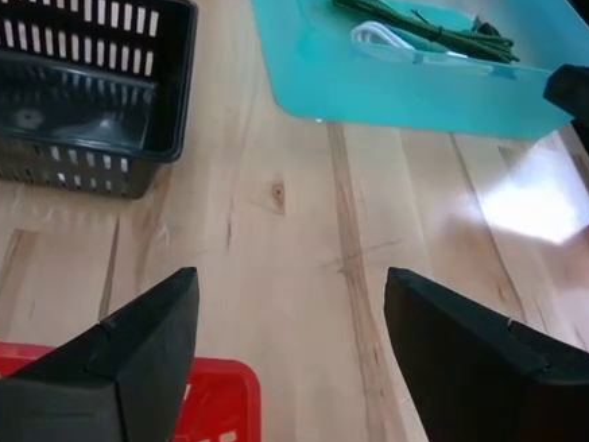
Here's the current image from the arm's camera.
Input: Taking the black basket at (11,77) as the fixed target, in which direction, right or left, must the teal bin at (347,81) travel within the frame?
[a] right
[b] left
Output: b
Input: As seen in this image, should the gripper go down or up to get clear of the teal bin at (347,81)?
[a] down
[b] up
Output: a
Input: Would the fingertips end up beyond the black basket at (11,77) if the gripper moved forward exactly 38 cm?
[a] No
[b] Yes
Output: b
